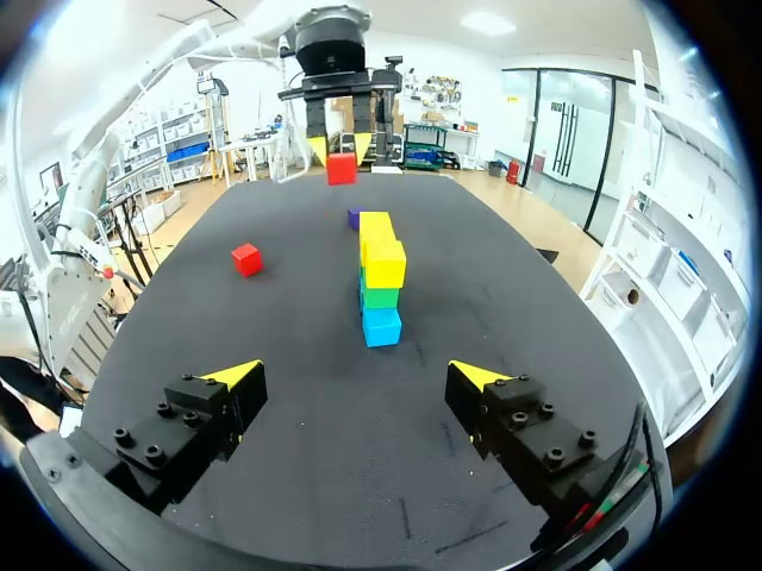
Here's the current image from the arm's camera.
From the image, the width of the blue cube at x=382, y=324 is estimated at 0.033 metres.
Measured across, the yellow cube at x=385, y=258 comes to 0.031 metres.
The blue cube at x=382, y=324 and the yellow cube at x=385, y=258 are 0.061 metres apart.
